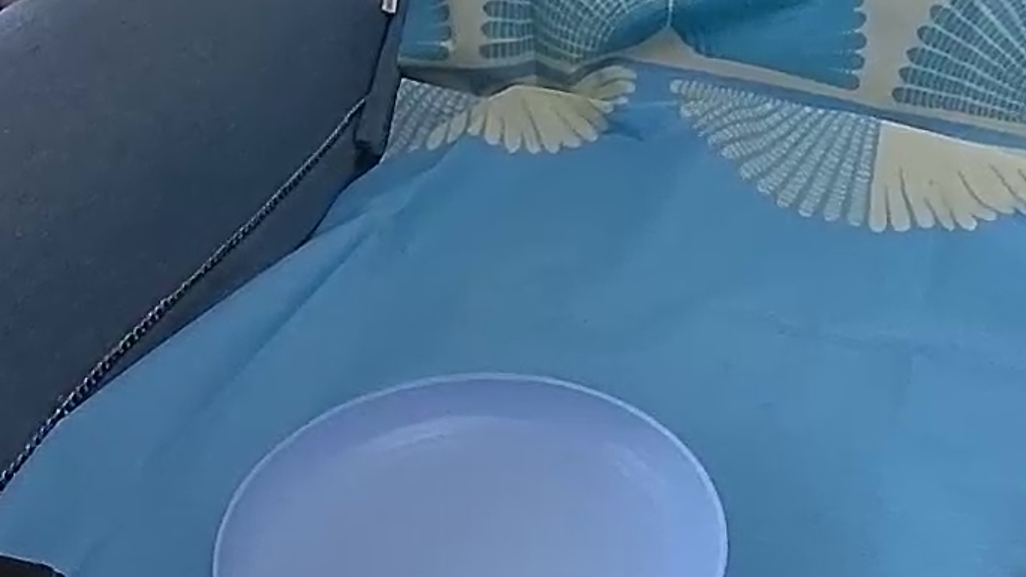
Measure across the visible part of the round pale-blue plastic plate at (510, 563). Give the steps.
Real size: about 18.9 cm
Endpoints: (213, 563), (725, 563)
Size in the image = 725 - 213 = 512 px
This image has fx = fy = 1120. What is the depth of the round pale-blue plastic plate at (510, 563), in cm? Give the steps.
Depth = focal length * real size / size in the image = 1120 * 18.9 / 512 = 41.3 cm
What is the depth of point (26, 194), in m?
0.42
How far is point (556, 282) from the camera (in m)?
0.57
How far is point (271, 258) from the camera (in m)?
0.60
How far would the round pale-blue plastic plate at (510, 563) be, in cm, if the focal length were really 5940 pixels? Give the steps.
Depth = focal length * real size / size in the image = 5940 * 18.9 / 512 = 219.3 cm
